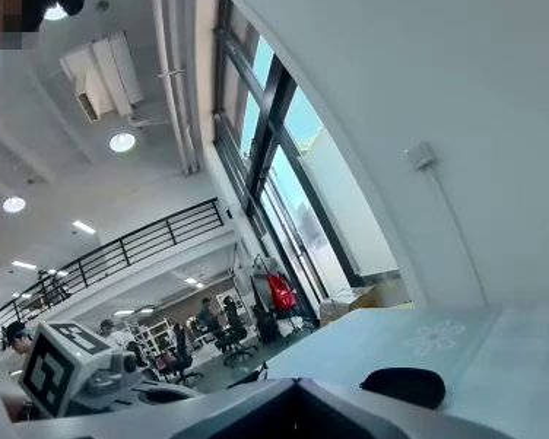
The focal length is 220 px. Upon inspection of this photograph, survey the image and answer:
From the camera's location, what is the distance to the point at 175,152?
517.6 cm

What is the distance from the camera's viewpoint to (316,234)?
8.201ft

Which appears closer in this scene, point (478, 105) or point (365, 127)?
point (478, 105)

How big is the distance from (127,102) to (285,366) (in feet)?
16.346

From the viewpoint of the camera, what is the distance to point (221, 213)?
497.1 centimetres

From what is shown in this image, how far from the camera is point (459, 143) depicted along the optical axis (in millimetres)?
596

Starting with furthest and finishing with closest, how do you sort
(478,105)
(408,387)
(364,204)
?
(364,204) → (478,105) → (408,387)

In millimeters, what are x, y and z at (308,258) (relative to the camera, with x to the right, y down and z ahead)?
(462, 526, 2942)

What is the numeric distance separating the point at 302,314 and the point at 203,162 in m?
4.070

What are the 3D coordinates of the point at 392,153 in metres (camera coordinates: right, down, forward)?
(0.486, -0.297, 0.875)

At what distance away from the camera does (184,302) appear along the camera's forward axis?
444.2 cm

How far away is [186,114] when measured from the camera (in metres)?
4.585

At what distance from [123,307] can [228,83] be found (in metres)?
5.002

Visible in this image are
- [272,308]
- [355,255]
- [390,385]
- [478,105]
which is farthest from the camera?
[272,308]

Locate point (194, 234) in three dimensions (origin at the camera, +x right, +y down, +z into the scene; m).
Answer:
(-1.751, 0.281, 4.825)

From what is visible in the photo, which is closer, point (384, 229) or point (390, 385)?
point (390, 385)

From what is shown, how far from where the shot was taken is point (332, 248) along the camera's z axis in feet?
7.397

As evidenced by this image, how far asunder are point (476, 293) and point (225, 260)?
456.7 cm

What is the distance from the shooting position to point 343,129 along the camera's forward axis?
109.7cm

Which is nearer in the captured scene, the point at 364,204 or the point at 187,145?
the point at 364,204

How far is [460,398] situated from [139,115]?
5.731 meters

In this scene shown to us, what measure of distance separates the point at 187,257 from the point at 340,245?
360.4 cm

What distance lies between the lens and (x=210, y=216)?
194.15 inches
